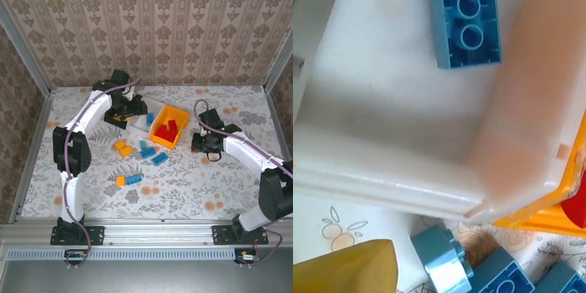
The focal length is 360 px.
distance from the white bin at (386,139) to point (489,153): 58 mm
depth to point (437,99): 214 mm
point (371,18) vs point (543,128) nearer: point (543,128)
